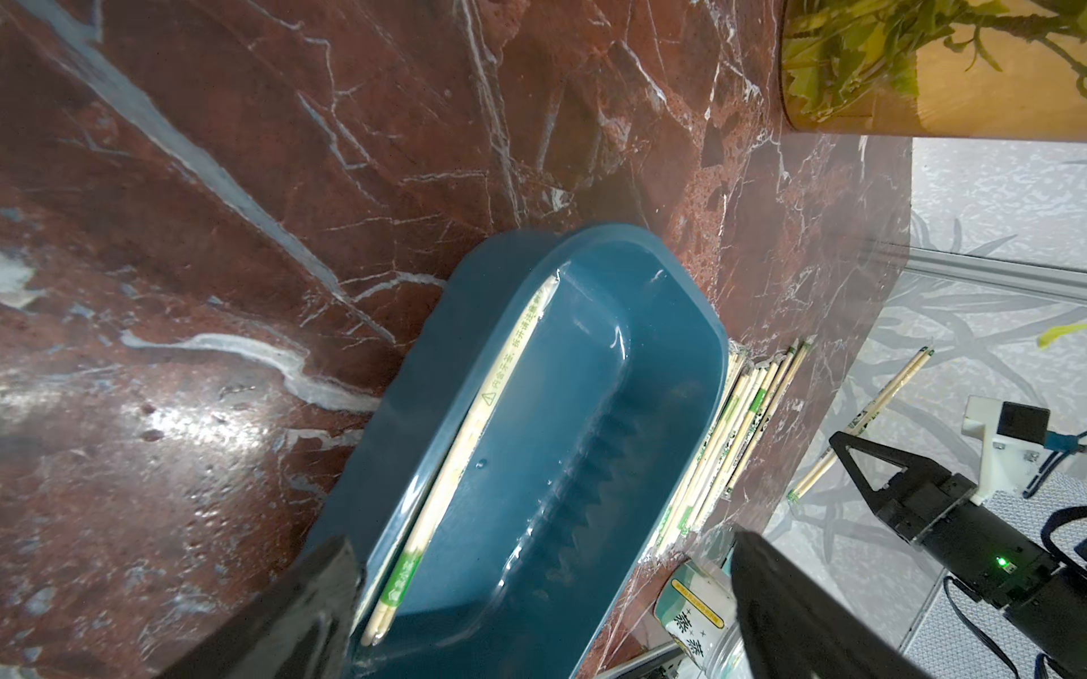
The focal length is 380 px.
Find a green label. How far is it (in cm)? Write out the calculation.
Position in the image: (409, 559)
Endpoints: (388, 605), (412, 553)
Span in pixels = sqrt((412 - 388)^2 + (605 - 553)^2) = 57 px
True span: about 2.7 cm
Distance from the camera = focal length * true span / span in pixels = 380 * 2.7 / 57 = 18.0 cm
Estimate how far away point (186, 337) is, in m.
0.117
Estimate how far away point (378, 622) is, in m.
0.187
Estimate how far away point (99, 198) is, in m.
0.098
